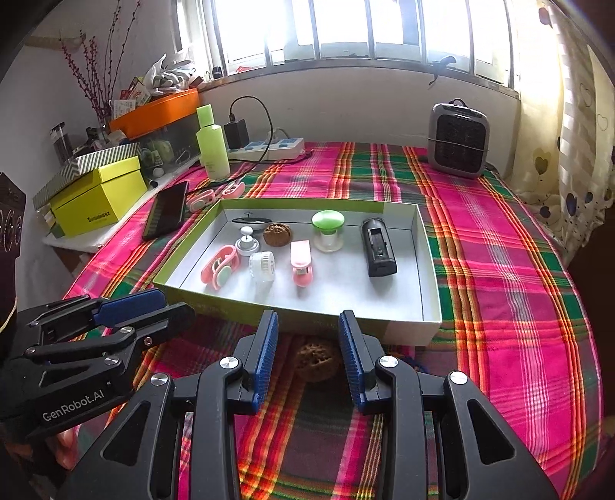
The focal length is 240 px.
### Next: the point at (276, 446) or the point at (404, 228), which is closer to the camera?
The point at (276, 446)

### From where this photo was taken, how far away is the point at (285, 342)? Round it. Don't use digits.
Seventeen centimetres

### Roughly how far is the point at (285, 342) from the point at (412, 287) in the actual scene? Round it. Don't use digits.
Twelve centimetres

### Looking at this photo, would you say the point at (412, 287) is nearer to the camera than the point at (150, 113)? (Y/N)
Y

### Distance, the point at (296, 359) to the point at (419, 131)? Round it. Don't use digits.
Sixty-two centimetres

